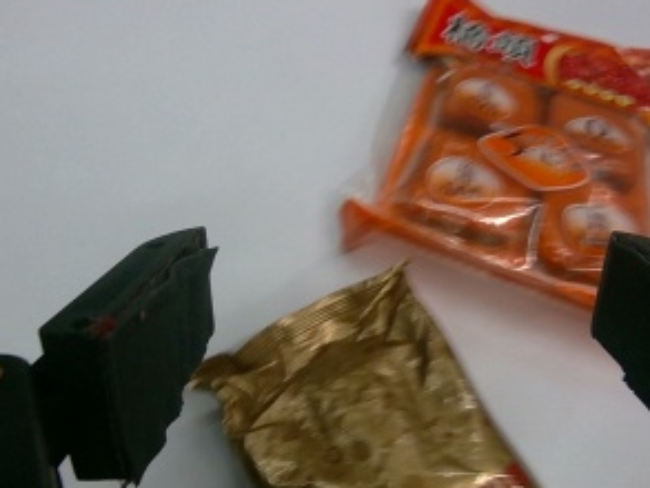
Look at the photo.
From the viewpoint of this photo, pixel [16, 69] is 10.8 in away.
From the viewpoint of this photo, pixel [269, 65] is 12.0 in away.
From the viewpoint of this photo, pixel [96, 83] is 10.8 in away.
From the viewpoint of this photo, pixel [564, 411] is 7.4 in away.
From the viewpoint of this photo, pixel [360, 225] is 8.7 in away.
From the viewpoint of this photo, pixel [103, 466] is 2.7 in away.
